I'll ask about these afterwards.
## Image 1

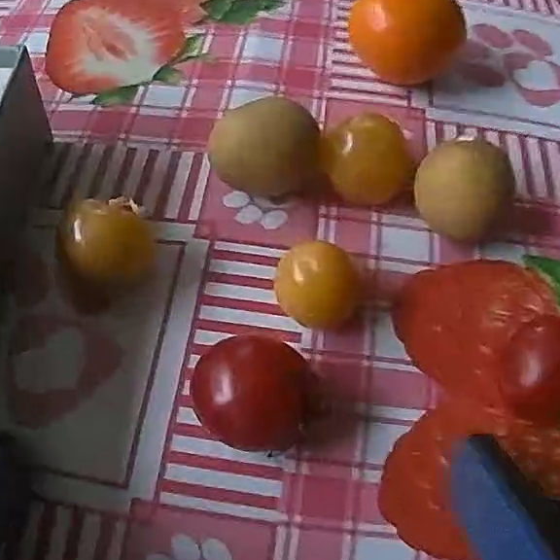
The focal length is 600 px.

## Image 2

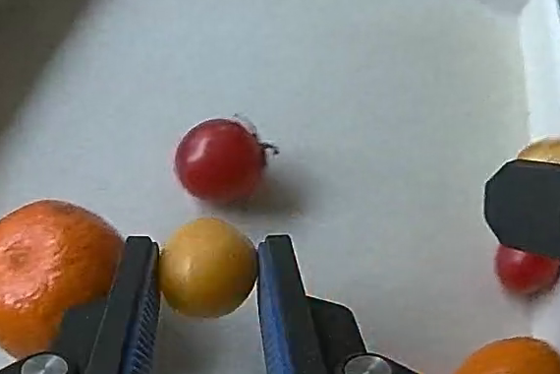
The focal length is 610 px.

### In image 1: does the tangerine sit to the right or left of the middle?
right

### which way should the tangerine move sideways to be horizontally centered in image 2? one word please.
right

